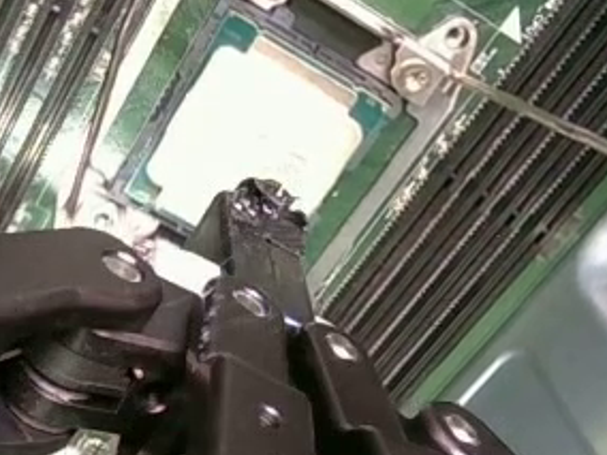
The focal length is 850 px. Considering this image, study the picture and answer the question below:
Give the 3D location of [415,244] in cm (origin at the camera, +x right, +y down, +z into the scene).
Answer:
(3.0, 0.5, 23.4)

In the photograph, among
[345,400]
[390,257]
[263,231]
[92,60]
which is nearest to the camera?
[345,400]

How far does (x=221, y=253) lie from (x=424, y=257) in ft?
0.302

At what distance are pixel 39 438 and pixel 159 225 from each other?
0.395 ft

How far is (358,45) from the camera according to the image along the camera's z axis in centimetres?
20.7

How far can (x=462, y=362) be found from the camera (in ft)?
0.823

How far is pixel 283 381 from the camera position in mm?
109

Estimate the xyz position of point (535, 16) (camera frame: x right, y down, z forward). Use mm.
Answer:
(53, -49, 210)

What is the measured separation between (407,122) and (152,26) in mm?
67

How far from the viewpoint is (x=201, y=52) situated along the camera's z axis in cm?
20.0

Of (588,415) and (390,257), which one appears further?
(390,257)

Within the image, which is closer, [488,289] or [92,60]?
[92,60]

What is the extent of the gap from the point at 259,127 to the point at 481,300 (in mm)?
82

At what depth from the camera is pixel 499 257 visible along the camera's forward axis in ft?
0.782

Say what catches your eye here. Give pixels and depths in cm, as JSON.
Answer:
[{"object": "cpu", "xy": [251, 124], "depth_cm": 20.6}, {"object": "thin locking lever", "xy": [552, 122], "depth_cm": 21.5}]

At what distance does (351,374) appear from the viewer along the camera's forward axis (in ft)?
0.405

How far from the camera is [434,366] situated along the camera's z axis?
0.819ft

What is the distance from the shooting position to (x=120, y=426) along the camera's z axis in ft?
0.360
